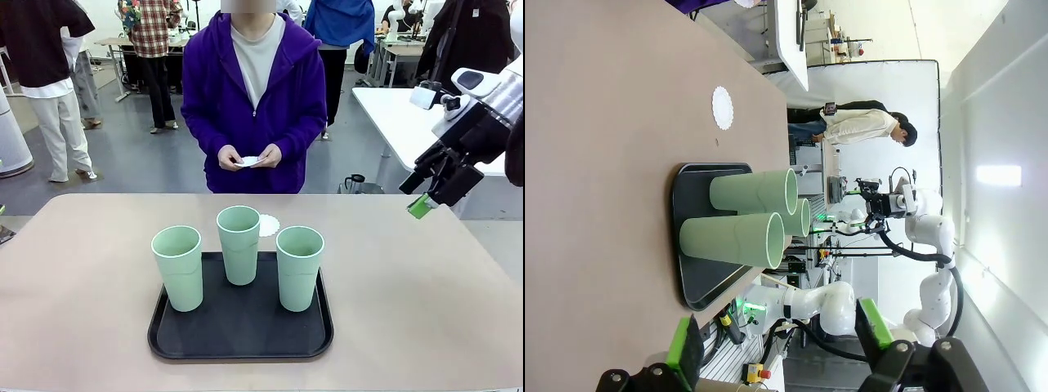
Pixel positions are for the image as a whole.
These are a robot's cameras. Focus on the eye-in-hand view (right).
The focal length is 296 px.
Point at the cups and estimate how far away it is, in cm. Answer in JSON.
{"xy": [733, 238], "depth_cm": 41.9}
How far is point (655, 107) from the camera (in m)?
0.406
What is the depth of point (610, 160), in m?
0.323
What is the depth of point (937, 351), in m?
0.083
